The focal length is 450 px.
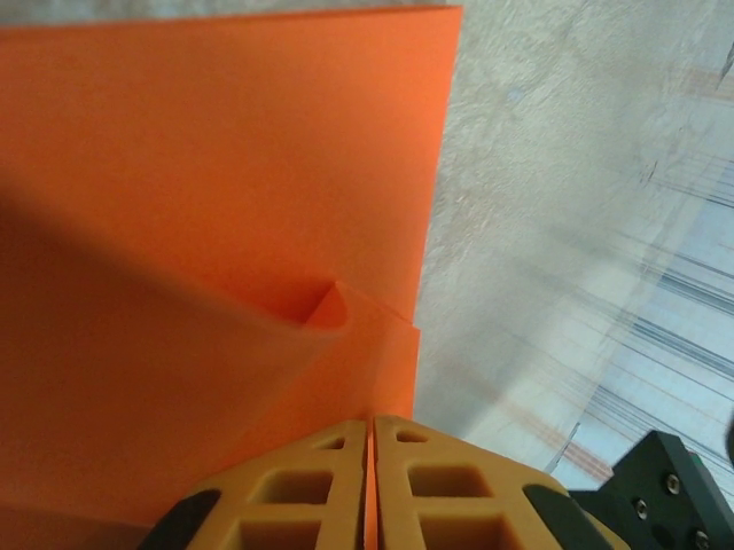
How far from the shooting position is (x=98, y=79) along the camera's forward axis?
3.5cm

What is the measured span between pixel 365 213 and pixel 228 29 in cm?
3.1

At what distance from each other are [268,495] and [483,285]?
7.1 centimetres

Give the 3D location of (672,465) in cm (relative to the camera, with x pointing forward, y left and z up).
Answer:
(12.8, -9.0, -5.6)

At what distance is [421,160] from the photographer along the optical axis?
2.75 inches

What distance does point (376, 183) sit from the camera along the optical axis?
64 mm

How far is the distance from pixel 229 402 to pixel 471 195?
58 millimetres

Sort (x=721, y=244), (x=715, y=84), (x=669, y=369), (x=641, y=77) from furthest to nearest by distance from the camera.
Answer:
(x=669, y=369) → (x=721, y=244) → (x=715, y=84) → (x=641, y=77)

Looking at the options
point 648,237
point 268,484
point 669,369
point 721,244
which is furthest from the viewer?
point 669,369

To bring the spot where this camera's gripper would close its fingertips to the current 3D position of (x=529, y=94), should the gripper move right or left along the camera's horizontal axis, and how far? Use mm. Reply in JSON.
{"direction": "right", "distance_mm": 31}

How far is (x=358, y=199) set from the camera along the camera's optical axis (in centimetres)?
6.3

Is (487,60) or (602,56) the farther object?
(602,56)

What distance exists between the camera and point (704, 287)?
1.736 feet

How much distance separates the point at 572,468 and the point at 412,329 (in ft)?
2.390

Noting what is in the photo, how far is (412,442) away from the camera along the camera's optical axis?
7.8cm

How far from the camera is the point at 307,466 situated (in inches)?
2.78

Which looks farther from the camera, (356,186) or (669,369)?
(669,369)

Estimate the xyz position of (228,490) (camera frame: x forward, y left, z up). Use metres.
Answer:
(0.063, 0.019, -0.031)

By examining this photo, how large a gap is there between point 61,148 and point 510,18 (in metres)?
0.066

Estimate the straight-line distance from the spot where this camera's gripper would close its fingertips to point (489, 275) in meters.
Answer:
0.050

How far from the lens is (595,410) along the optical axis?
2.104 ft

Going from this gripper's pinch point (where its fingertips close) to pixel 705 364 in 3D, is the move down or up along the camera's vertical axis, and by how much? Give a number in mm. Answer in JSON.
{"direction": "down", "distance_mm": 80}

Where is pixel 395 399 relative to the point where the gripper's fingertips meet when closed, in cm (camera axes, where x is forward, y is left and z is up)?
(0.3, -0.6, 0.7)

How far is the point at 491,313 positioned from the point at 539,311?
0.051 metres

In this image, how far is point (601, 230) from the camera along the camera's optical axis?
0.599 ft

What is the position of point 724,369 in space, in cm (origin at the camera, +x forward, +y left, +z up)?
(53.3, -43.6, -11.7)
